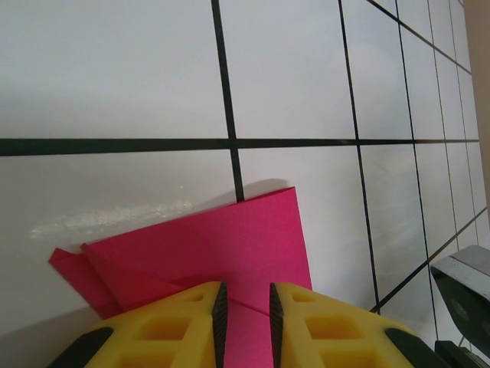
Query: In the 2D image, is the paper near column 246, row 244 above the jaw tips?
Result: yes
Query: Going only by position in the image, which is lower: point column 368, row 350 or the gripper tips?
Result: point column 368, row 350
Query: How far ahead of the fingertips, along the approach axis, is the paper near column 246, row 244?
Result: 2.1 cm
